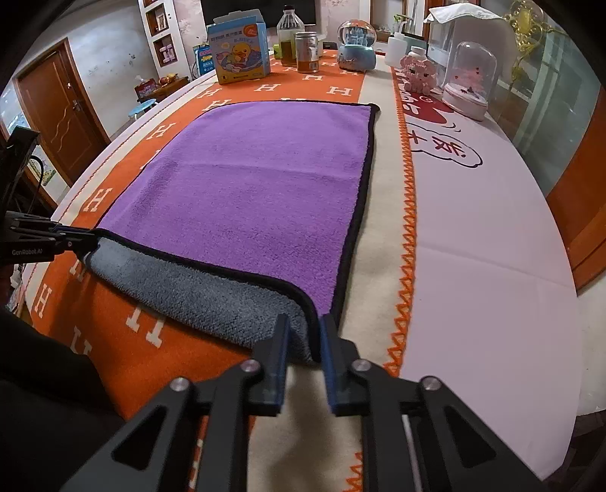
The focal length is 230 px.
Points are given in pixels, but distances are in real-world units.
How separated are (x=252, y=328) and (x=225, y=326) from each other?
0.71 inches

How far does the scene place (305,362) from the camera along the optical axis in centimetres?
12.7

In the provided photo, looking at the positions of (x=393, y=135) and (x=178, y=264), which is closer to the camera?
(x=178, y=264)

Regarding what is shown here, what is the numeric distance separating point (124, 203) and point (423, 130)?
41.6 cm

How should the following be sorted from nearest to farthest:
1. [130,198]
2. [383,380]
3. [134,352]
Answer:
[383,380] < [134,352] < [130,198]

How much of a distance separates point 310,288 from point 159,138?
376 millimetres

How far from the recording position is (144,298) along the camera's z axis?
5.72 inches

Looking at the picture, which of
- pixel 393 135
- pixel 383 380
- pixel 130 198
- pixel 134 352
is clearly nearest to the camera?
pixel 383 380

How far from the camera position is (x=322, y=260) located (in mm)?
161

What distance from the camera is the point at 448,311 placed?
0.462ft

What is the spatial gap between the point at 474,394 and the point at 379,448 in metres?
0.129

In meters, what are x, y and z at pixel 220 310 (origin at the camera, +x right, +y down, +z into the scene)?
(-0.053, 0.032, 0.139)

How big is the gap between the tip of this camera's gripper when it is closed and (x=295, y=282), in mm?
33

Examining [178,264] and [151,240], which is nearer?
[178,264]

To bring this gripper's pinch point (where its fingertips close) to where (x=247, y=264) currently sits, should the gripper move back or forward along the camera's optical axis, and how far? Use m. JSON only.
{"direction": "forward", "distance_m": 0.033}

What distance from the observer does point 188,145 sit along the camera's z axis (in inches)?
10.23

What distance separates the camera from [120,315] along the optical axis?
14.9 cm

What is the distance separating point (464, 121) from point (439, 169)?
0.236m

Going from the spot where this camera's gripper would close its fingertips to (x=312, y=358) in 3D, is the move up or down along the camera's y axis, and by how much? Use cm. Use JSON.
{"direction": "down", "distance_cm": 2.0}

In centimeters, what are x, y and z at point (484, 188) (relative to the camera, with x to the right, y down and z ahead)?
(21.9, -8.7, 20.7)

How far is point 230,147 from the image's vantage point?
245 mm

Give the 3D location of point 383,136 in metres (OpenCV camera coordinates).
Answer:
(0.101, -0.157, 0.251)

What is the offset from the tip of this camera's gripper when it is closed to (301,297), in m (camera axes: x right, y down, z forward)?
(-0.002, -0.014, 0.007)

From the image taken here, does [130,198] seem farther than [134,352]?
Yes

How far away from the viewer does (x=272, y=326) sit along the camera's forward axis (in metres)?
0.132

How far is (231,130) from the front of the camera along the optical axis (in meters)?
0.269

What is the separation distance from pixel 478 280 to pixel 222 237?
0.699 feet
